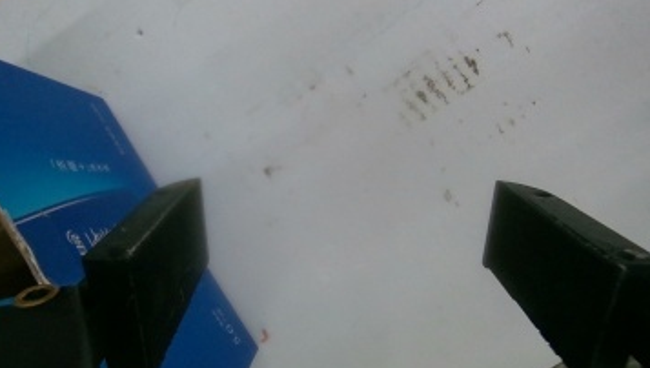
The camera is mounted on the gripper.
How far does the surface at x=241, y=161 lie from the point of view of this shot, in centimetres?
About 31.9 cm.
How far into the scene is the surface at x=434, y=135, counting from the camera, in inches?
Close to 12.4 in.
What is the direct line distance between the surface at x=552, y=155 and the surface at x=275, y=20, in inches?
The distance is about 9.5 in.
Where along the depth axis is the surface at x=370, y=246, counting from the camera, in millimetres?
The surface at x=370, y=246 sits about 319 mm away.
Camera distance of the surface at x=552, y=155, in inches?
The depth is 12.3 in.
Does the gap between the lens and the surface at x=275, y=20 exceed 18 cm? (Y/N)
Y.
